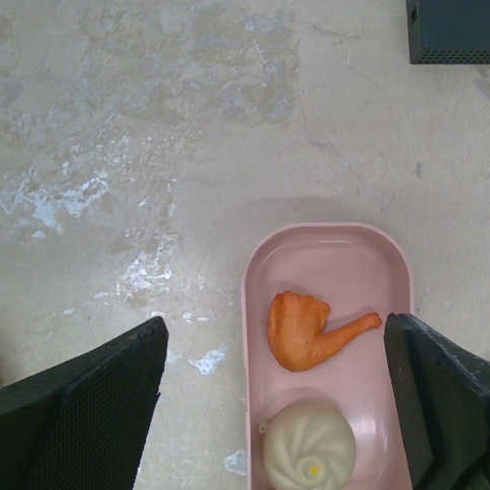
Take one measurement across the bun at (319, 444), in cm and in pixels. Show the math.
True size ≈ 5.6 cm
Opposite edges: (263, 444), (355, 444)
Size in pixels = 355 - 263 = 92 px
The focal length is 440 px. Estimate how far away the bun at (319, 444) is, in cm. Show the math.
Depth = focal length · true size / size in pixels = 440 · 5.6 / 92 = 26.8 cm
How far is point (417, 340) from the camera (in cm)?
12.4
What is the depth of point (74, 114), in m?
0.284
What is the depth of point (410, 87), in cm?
30.8
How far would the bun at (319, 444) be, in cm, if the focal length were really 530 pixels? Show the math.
Depth = focal length · true size / size in pixels = 530 · 5.6 / 92 = 32.3 cm
